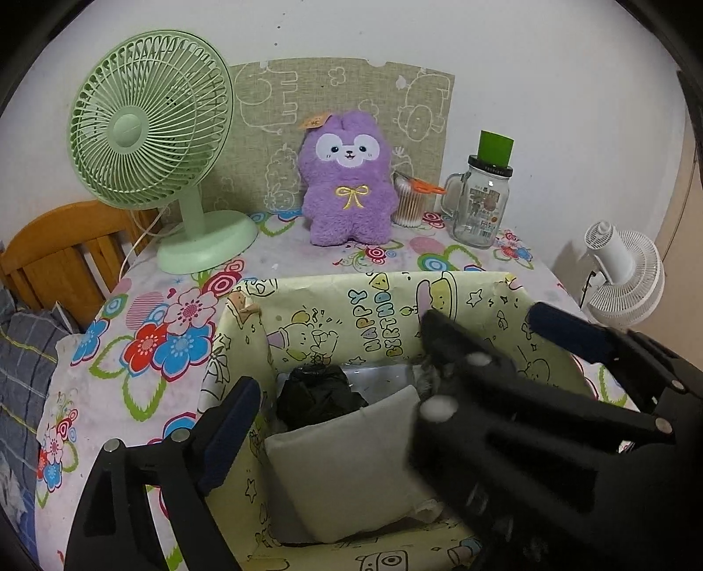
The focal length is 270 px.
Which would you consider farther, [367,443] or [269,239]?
[269,239]

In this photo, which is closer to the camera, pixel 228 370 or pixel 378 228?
pixel 228 370

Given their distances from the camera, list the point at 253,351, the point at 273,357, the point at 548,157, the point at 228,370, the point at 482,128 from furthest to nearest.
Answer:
the point at 548,157, the point at 482,128, the point at 273,357, the point at 253,351, the point at 228,370

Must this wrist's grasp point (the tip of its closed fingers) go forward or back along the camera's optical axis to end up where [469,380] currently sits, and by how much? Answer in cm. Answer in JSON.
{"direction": "back", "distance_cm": 6.0}

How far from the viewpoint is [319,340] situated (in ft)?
0.596

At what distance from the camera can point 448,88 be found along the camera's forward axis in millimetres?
333

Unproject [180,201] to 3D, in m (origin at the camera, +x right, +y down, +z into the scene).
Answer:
(-0.244, -0.148, 0.302)

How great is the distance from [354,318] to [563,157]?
0.645 meters

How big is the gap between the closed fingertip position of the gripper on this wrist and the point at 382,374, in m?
0.081

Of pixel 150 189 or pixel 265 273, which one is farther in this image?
pixel 265 273

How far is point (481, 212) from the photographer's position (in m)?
0.358

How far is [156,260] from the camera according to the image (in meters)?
0.340

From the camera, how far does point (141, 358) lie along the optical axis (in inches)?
8.39

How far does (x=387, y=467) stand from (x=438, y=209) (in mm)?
468

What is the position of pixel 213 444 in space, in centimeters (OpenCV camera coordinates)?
(-4.4, 4.3, 6.8)

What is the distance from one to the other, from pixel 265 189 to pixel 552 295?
1.657 ft

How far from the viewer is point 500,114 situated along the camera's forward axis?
362mm

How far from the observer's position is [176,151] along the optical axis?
0.636 ft

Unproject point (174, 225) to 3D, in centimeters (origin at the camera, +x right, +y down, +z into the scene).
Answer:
(-35.1, -15.8, 42.5)

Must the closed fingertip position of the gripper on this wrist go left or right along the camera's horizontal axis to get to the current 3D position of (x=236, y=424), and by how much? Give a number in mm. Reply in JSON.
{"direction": "left", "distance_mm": 42}

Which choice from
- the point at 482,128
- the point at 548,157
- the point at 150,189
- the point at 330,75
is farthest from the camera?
the point at 548,157

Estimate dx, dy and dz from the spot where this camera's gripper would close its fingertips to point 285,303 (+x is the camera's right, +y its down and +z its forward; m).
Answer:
(-0.041, -0.037, 0.030)

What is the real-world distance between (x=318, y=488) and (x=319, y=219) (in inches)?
12.57

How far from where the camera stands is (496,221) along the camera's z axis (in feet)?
1.181

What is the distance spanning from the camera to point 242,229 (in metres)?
0.372

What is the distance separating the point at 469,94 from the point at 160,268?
1.932 feet
